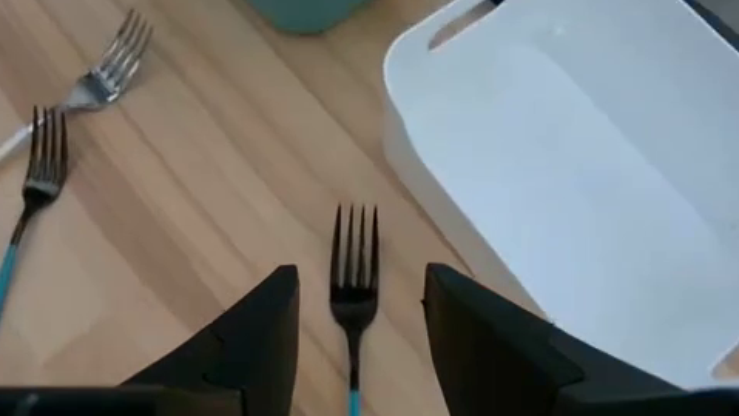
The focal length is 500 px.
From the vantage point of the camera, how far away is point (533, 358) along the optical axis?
0.068 metres

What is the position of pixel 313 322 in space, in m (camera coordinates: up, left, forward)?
(-0.061, 0.030, 0.265)

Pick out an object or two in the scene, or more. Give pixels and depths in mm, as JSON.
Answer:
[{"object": "blue-handled fork", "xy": [352, 287], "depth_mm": 269}]

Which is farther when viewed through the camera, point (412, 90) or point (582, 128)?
point (582, 128)

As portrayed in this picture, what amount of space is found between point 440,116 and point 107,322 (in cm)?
21.7

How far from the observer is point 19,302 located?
0.823 ft

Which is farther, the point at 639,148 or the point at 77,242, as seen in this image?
the point at 639,148

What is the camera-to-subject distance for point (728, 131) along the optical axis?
25.3 cm

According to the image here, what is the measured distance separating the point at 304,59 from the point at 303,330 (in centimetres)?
16.1

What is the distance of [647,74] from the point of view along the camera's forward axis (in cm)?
26.8

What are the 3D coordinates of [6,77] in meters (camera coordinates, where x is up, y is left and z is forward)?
(0.079, 0.221, 0.281)

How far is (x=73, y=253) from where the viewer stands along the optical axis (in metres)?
0.260

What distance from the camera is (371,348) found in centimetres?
26.5

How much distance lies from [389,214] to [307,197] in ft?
0.154

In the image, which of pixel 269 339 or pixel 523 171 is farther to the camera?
pixel 523 171

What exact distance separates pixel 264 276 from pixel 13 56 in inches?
8.25

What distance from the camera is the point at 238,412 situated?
2.15 inches

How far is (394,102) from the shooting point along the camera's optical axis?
0.215 meters
